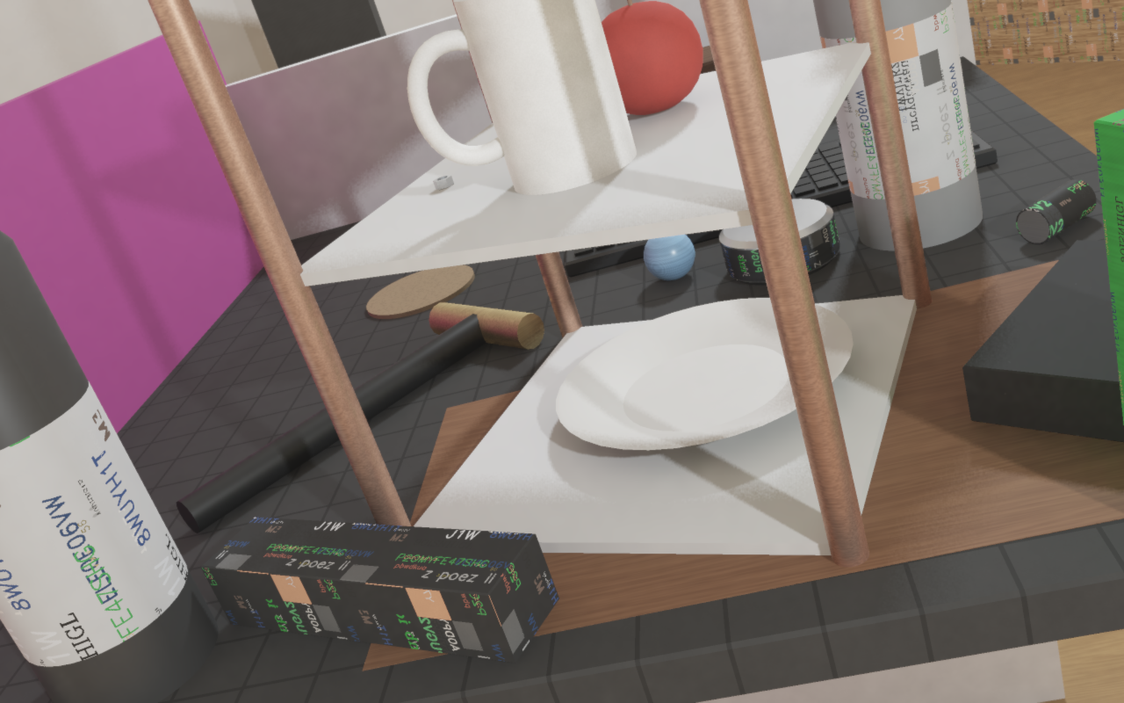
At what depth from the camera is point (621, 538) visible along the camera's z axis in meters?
0.55

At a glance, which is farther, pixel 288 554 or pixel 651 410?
pixel 651 410

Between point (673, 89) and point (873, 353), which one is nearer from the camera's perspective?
point (673, 89)

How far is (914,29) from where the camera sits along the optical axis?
2.333 ft

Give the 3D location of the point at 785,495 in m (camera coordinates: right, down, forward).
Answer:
(0.111, 0.071, 0.543)

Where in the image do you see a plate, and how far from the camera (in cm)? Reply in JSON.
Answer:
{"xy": [689, 377], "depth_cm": 67.8}

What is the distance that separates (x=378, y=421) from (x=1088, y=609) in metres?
0.49

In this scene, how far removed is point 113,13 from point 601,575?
9.204ft

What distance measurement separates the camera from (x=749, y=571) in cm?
50.9

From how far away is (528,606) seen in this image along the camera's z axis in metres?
0.51

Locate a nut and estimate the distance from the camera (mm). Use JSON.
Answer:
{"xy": [443, 182], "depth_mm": 610}

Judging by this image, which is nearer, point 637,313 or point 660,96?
point 660,96

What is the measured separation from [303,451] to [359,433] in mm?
182

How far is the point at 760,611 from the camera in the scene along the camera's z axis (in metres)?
0.48

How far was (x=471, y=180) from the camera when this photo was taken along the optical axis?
0.61 metres

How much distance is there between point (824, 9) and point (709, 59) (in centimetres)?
26.4

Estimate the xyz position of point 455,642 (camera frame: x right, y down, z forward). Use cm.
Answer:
(-5.0, 13.6, 51.2)

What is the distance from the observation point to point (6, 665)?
0.63m

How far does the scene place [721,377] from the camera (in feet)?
2.18
